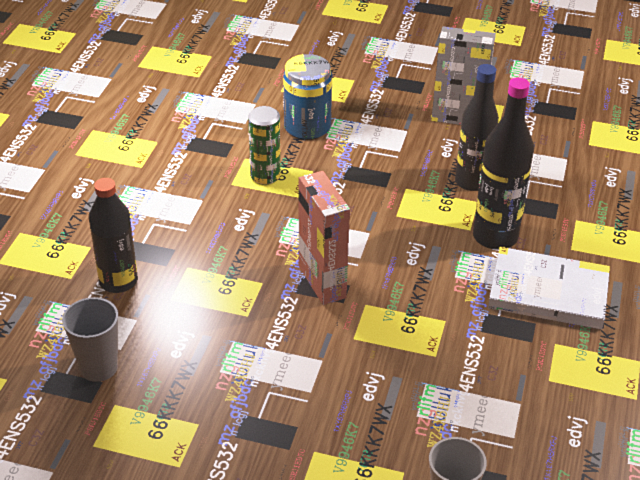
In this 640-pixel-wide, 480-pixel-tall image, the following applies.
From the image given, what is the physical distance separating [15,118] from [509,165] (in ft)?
3.064

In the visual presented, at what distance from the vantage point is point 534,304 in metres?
1.744

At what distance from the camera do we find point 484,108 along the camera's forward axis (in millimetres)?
1873

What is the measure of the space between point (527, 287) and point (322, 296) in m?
0.318

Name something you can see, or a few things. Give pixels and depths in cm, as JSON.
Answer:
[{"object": "can", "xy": [264, 144], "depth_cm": 191.9}, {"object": "bottle", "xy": [112, 239], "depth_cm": 170.7}]

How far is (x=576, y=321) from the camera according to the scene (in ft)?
5.712

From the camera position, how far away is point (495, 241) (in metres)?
1.857

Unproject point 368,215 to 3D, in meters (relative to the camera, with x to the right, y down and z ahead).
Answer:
(0.082, -0.041, 1.926)

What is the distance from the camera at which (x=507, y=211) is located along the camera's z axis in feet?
5.947

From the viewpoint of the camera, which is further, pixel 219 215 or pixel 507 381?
pixel 219 215

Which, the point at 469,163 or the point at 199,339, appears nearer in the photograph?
the point at 199,339

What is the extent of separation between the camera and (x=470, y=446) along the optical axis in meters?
1.475

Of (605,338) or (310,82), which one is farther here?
(310,82)

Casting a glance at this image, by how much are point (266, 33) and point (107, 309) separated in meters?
0.906

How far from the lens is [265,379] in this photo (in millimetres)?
1655

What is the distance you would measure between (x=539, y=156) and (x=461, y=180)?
6.91 inches

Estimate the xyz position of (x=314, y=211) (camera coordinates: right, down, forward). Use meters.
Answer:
(-0.008, -0.042, 1.683)

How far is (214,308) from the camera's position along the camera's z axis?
176.0cm
